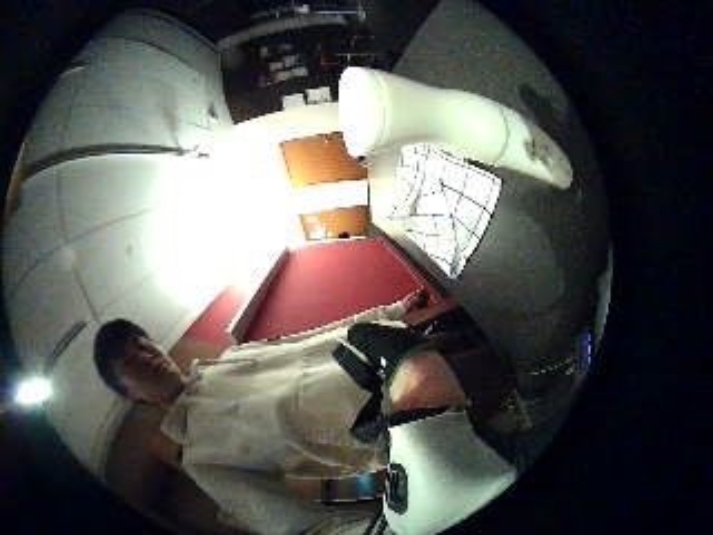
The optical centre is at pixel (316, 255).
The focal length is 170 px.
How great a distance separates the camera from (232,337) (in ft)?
4.580

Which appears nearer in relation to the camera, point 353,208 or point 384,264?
point 384,264

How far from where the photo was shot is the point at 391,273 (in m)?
2.118

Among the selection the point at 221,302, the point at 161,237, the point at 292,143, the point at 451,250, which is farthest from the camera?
the point at 292,143

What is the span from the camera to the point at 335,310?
1702mm

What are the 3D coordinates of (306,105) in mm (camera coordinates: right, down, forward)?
(-219, -3302, 3011)

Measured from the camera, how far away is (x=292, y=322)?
65.35 inches

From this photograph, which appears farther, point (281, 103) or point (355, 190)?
point (355, 190)

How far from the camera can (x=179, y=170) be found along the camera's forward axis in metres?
1.875

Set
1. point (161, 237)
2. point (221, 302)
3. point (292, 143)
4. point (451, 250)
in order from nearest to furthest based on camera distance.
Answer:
point (451, 250)
point (161, 237)
point (221, 302)
point (292, 143)

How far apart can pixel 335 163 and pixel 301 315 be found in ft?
11.927

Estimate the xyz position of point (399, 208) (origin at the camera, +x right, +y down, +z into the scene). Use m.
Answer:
(0.296, -0.169, 0.563)

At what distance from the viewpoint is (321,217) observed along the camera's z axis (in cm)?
486.4

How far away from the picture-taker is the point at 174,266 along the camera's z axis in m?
1.801

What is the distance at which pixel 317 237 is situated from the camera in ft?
17.410

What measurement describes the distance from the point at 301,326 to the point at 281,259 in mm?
1758

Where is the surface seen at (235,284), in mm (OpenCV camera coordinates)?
(-1395, 487, 2777)

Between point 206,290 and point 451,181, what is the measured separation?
9.501ft

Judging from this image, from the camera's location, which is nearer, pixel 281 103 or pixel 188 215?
pixel 188 215

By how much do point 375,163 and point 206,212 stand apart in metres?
2.689

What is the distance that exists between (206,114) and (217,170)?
116.1 centimetres

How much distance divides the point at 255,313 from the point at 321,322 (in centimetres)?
81.6

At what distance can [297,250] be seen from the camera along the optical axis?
11.839 feet
